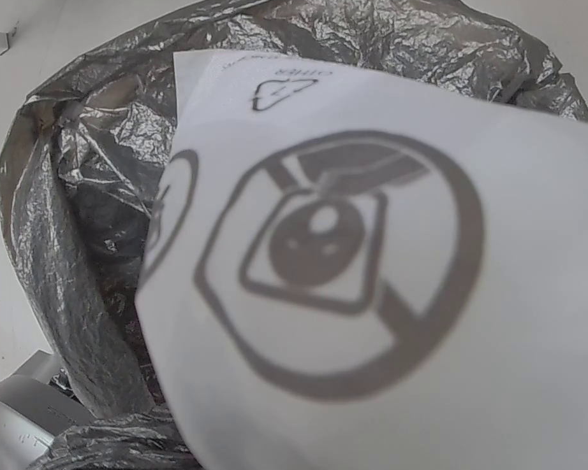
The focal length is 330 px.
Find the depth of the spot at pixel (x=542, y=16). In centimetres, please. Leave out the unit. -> 23.6
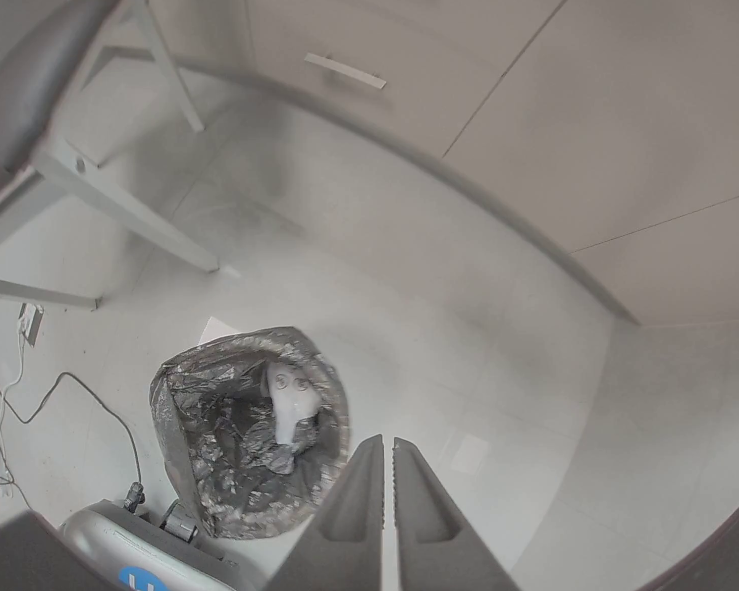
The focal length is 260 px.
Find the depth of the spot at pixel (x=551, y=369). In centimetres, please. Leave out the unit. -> 61.6
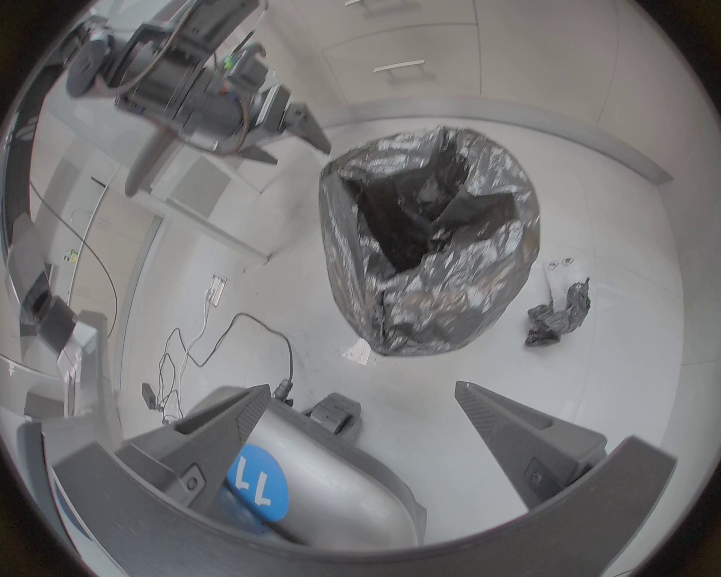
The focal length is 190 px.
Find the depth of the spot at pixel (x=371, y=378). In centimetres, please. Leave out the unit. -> 38.6
